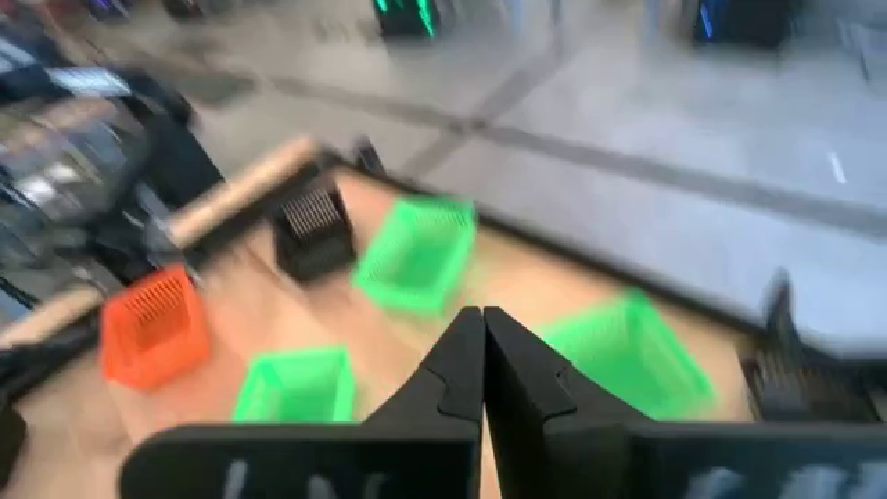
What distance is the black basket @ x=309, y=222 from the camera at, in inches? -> Roughly 27.1 in.
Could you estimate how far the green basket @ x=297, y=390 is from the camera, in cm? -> Roughly 50.7 cm.
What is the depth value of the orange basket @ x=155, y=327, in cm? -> Roughly 63.7 cm.
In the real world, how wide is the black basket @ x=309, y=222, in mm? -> Roughly 114 mm.
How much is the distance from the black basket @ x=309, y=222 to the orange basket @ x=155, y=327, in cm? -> Roughly 26.4 cm.
